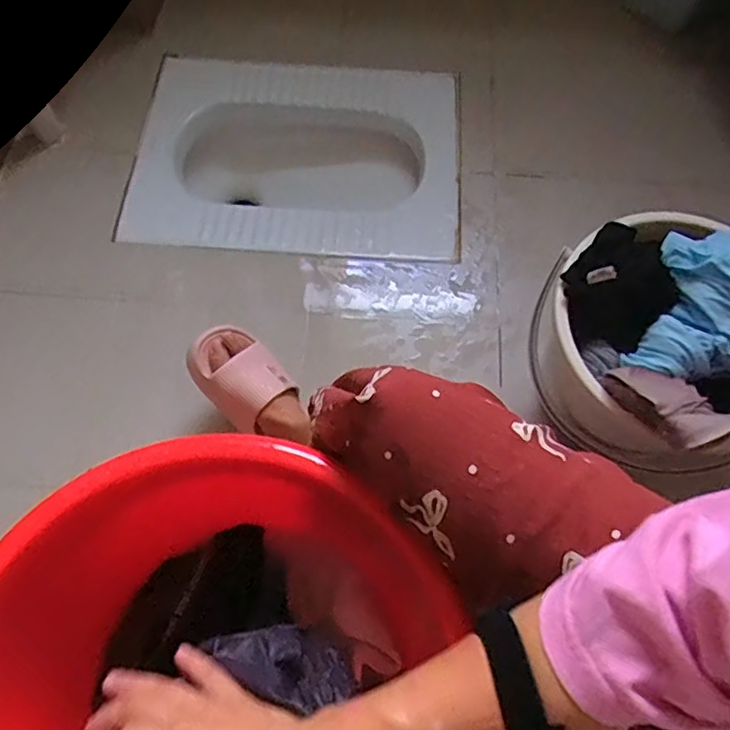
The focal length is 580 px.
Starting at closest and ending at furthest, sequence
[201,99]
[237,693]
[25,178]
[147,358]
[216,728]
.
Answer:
[216,728] → [237,693] → [147,358] → [25,178] → [201,99]

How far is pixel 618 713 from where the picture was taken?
0.910ft

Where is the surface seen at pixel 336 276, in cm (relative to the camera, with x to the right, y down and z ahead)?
(-4.5, -14.0, 91.8)

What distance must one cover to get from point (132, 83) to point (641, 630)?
1.164m

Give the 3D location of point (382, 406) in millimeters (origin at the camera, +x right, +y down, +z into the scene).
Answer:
(12, 28, 383)

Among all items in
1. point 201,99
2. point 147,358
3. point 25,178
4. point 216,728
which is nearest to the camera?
point 216,728

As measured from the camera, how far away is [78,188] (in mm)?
985

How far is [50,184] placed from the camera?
38.40 inches

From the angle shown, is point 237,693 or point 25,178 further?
point 25,178

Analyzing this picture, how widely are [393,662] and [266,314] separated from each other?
51.7 centimetres

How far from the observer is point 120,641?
1.769ft

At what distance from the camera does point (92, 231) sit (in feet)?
3.143

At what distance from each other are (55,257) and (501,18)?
2.854ft

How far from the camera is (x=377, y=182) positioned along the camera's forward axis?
110.9cm

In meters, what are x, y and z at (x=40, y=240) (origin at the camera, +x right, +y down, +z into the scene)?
(-0.526, -0.201, 0.937)

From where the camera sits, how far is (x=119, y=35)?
1.065 metres

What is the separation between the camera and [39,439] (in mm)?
821

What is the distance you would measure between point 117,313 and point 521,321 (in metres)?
0.616

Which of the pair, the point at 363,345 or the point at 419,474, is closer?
the point at 419,474

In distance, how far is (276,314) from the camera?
0.892 m

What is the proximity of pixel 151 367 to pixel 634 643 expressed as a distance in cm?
74.9

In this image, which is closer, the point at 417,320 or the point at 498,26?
the point at 417,320
